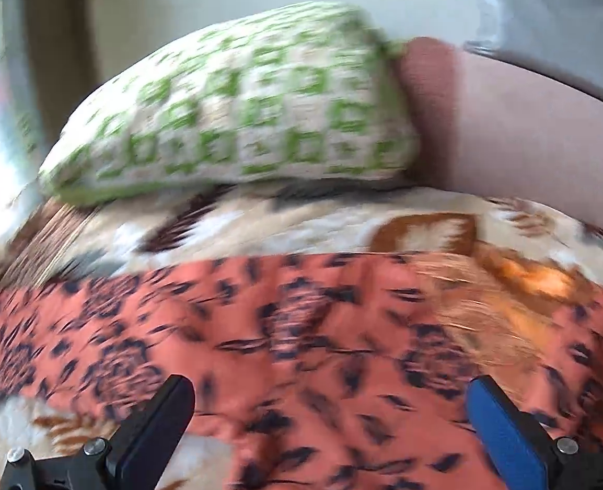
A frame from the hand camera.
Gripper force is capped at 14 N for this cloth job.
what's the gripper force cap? 14 N
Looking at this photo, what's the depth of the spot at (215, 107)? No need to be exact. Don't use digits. Thirty-three centimetres.
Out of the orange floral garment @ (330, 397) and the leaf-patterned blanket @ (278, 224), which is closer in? The orange floral garment.
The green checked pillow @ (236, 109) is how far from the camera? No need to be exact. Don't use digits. Thirty-three centimetres.
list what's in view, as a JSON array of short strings ["green and white checked pillow", "pinkish headboard or backrest", "red-orange floral cloth", "leaf-patterned blanket", "two gripper fingers"]
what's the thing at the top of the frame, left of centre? a pillow
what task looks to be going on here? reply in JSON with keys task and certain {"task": "handling or folding the floral cloth on the bed", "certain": false}
